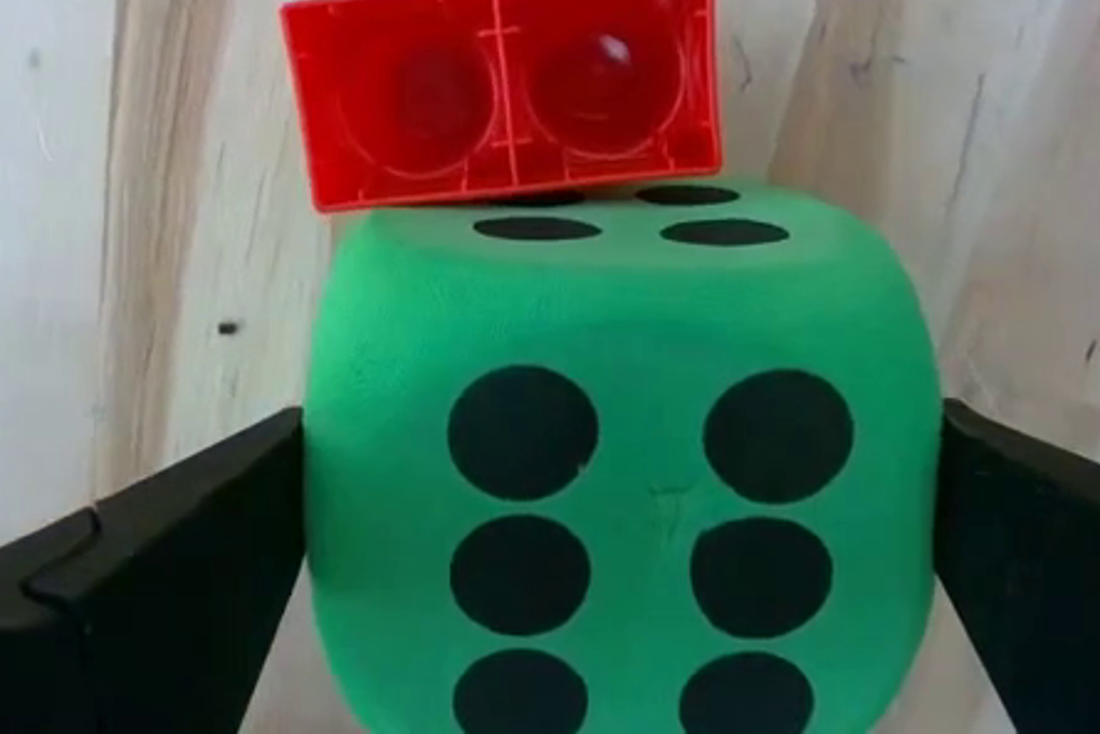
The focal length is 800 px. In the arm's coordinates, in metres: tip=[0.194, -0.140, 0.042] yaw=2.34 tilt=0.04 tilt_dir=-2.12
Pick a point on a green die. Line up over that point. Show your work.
Green die: at (626, 463)
Going straight down, the gripper lands at: (609, 436)
Offset right in the image ~ 0.001 m
Offset up in the image ~ 0.008 m (measured in the arm's xy plane; from this camera angle, the point appears below the landing spot)
Image right, in the arm's axes = (cos(yaw), sin(yaw)) = (cos(2.34), sin(2.34)) = (-0.696, 0.718)
Image up, in the arm's axes = (-sin(yaw), cos(yaw)) = (-0.718, -0.696)
Move = offset right * image right + offset up * image up = 0.001 * (-0.696, 0.718) + 0.008 * (-0.718, -0.696) = (-0.006, -0.005) m
New position = tip + move = (0.194, -0.140) + (-0.006, -0.005) = (0.188, -0.145) m
Distance to move = sqrt((-0.006)**2 + (-0.005)**2) = 0.008 m
Lined up before moving (within 0.02 m)? 0.008 < 0.02, so yes
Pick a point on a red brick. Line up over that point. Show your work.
Red brick: at (505, 77)
Going straight down, the gripper lands at: (609, 436)
Offset right in the image ~ -0.014 m
Offset up in the image ~ 0.046 m
Image right, in the arm's axes = (cos(yaw), sin(yaw)) = (cos(2.34), sin(2.34)) = (-0.696, 0.718)
Image up, in the arm's axes = (-sin(yaw), cos(yaw)) = (-0.718, -0.696)
Move = offset right * image right + offset up * image up = -0.014 * (-0.696, 0.718) + 0.046 * (-0.718, -0.696) = (-0.023, -0.042) m
New position = tip + move = (0.194, -0.140) + (-0.023, -0.042) = (0.171, -0.182) m
Distance to move = sqrt((-0.023)**2 + (-0.042)**2) = 0.048 m
Lined up before moving (within 0.02 m)? 0.048 >= 0.02, so no
